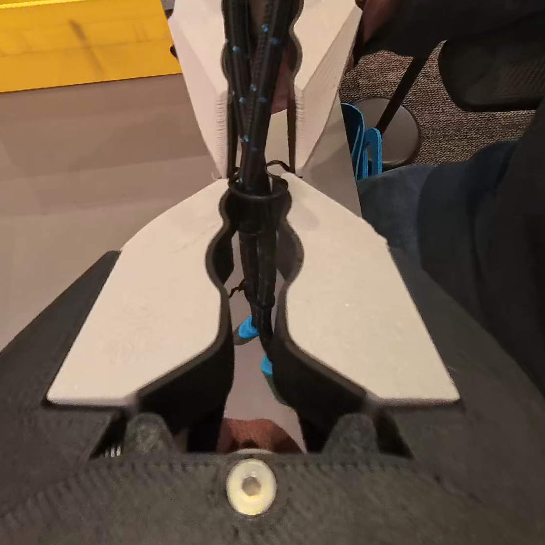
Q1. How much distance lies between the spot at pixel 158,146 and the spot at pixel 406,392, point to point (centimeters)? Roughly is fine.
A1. It's about 32 centimeters.

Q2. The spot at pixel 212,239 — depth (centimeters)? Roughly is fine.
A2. It's about 10 centimeters away.

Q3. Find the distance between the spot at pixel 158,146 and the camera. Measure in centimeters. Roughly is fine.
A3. That's 34 centimeters.

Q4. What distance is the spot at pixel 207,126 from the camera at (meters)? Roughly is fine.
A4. That's 0.12 meters.

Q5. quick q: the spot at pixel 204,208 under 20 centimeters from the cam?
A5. yes

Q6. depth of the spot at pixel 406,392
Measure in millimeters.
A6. About 68 millimeters from the camera.

